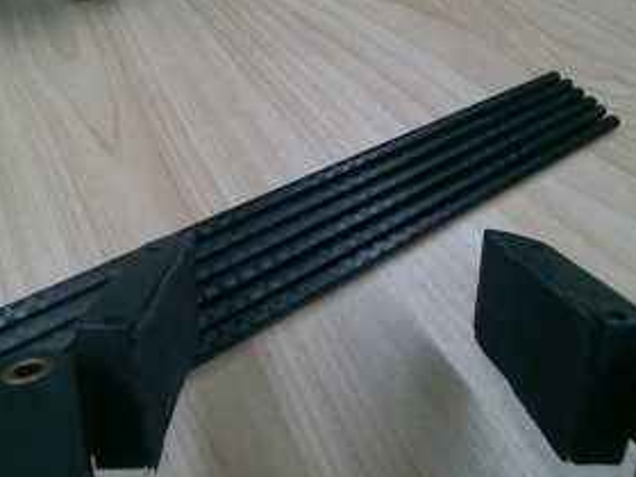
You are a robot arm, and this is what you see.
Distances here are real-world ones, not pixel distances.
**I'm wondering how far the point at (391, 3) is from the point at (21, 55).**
13.5cm

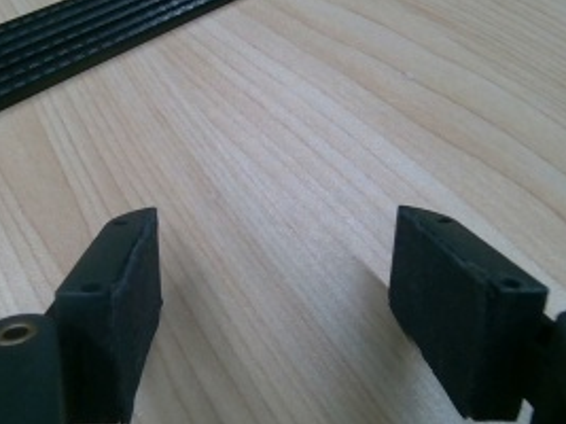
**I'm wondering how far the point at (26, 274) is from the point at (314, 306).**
6.9cm

